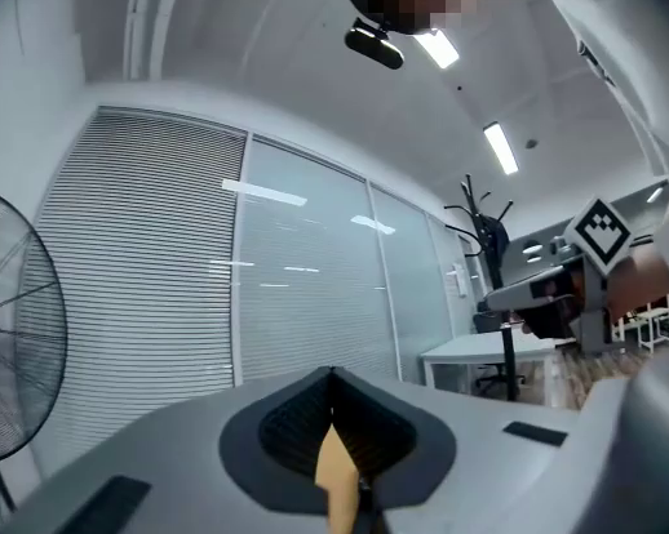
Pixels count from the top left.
Give the depth of the spot at 437,239 relative to the camera. Use feet.
The camera's distance to the spot at 437,239 comes out to 7.9 feet.
In three-dimensional space, how far apart are the spot at 382,364 and the spot at 424,228? Use feet.
The spot at 424,228 lies at a distance from the spot at 382,364 of about 5.5 feet.
Tell me the distance from the viewpoint to the spot at 394,253. Use feet.
Seen from the camera, the spot at 394,253 lies at a depth of 5.6 feet.
Can you tell me which is farther away, the spot at 222,267 or the spot at 435,151?
Depth comparison of the spot at 222,267 and the spot at 435,151: the farther is the spot at 435,151.
Depth of the spot at 424,228 from the viewer? Use feet.
The spot at 424,228 lies at roughly 7.4 feet from the camera.
